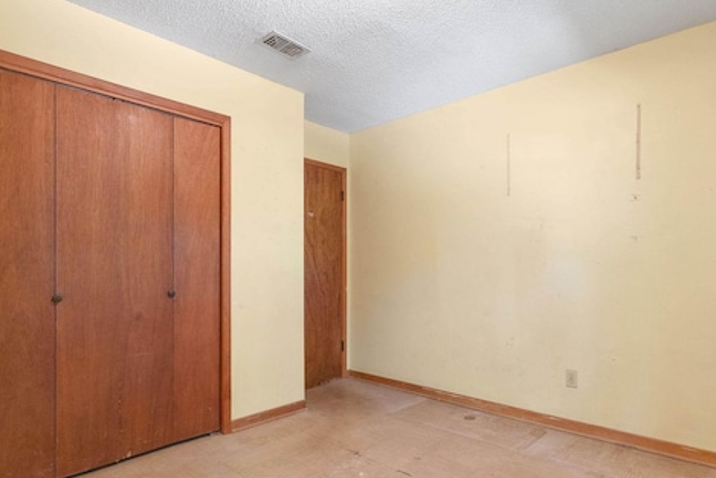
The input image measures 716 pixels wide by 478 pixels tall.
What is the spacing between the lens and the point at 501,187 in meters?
3.17

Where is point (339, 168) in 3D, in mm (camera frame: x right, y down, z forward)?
(-195, -716, 4261)

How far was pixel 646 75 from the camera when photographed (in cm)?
258

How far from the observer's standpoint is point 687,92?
2.44 meters

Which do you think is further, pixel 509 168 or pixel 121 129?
pixel 509 168

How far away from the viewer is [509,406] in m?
2.97

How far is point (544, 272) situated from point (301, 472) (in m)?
2.12

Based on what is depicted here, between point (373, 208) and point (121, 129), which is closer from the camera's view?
point (121, 129)

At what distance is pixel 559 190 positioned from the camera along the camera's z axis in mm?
2879

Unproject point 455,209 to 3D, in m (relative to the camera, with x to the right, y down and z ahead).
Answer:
(0.83, -0.23, 3.44)

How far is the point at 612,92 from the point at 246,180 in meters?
2.52

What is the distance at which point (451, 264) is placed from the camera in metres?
3.44

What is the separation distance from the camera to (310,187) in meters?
3.96

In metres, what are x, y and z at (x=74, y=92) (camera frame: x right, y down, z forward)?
(-1.53, -0.78, 2.20)

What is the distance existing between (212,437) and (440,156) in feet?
9.35

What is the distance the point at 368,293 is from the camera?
4087mm

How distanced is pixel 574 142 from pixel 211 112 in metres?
2.48

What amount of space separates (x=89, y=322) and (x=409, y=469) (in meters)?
1.97

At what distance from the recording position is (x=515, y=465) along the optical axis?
221 cm

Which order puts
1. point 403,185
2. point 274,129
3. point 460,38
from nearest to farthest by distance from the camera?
point 460,38
point 274,129
point 403,185

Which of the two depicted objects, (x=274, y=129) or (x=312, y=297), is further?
(x=312, y=297)

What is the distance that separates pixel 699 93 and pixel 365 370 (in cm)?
333

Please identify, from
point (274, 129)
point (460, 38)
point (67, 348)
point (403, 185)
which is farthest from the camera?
point (403, 185)
